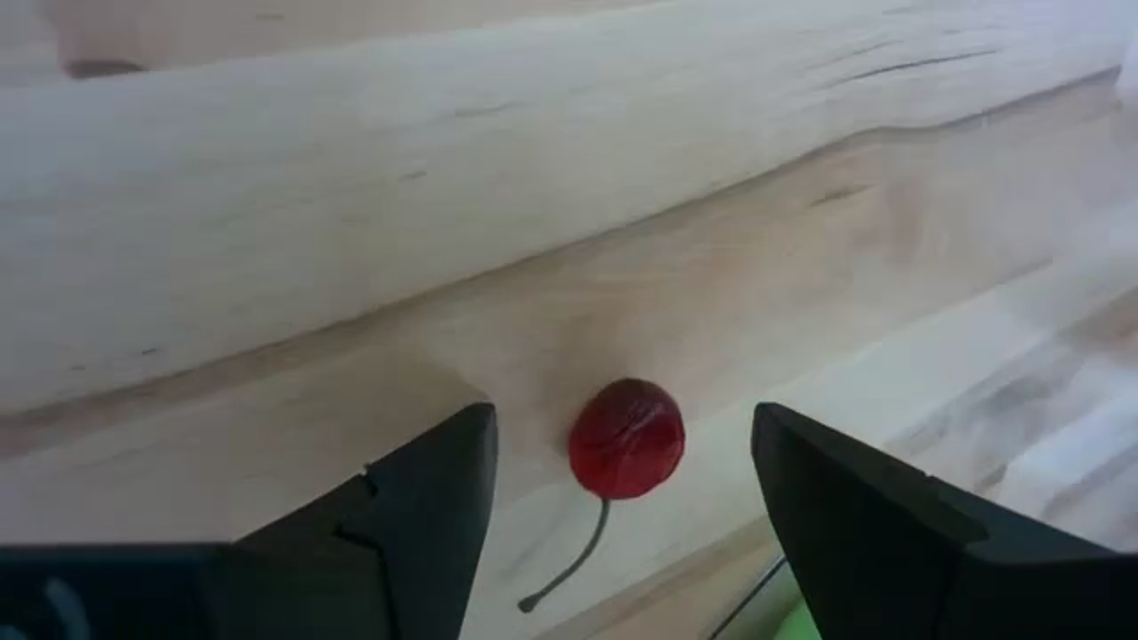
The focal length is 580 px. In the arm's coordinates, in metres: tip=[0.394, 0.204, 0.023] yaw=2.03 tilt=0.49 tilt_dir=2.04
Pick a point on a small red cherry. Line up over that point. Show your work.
Small red cherry: at (626, 438)
Spot straight below the gripper: (623, 423)
Offset right in the image ~ 0.000 m
Offset up in the image ~ -0.002 m
Image right, in the arm's axes = (cos(yaw), sin(yaw)) = (cos(2.03), sin(2.03)) = (-0.443, 0.896)
Image up, in the arm's axes = (-sin(yaw), cos(yaw)) = (-0.896, -0.443)
Move = offset right * image right + offset up * image up = 0.000 * (-0.443, 0.896) + (-0.002) * (-0.896, -0.443) = (0.002, 0.001) m
New position = tip + move = (0.394, 0.204) + (0.002, 0.001) = (0.396, 0.205) m
Distance to move = sqrt(0.002**2 + 0.001**2) = 0.002 m
Lined up before the move (within 0.02 m)? 0.002 < 0.02, so yes
